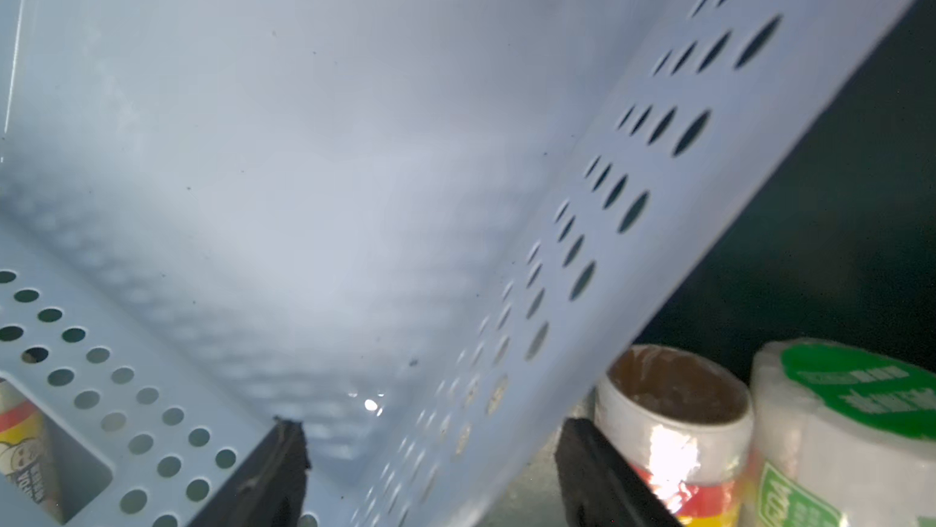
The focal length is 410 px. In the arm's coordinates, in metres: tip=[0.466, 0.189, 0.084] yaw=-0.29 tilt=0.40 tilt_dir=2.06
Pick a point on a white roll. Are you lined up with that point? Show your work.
White roll: pixel (869, 476)
Going straight down, the gripper lands at: (464, 340)
Offset right in the image ≈ 0.098 m
Offset up in the image ≈ -0.002 m
Image right, in the arm's axes = (cos(yaw), sin(yaw)) = (cos(-0.29), sin(-0.29)) = (0.958, -0.286)
Image up, in the arm's axes = (-sin(yaw), cos(yaw)) = (0.286, 0.958)
Move = offset right × image right + offset up × image up = 0.098 × (0.958, -0.286) + (-0.002) × (0.286, 0.958) = (0.093, -0.030) m
Target = tip + move = (0.466, 0.189) + (0.093, -0.030) = (0.559, 0.159) m
Distance to move = √(0.093² + (-0.030)²) = 0.098 m
Lined up (within 0.02 m)? 0.098 ≥ 0.02, so no
